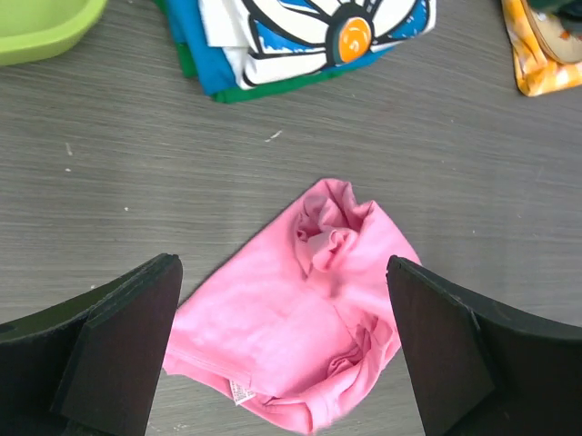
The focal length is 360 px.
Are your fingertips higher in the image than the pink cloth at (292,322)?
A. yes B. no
A
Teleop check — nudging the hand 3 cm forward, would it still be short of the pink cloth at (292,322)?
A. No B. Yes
B
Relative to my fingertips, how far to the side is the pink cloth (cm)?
right: 0.4 cm
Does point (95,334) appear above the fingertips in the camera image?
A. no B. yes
A
